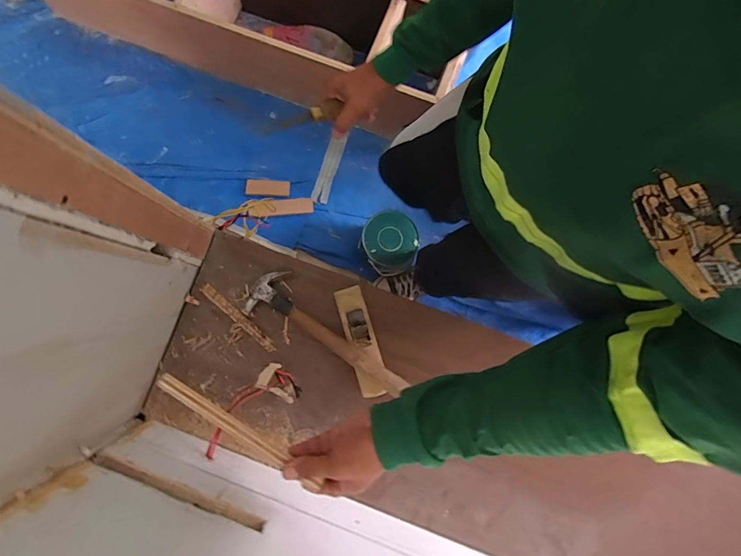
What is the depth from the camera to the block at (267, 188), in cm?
147.5
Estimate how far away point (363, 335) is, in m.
0.700
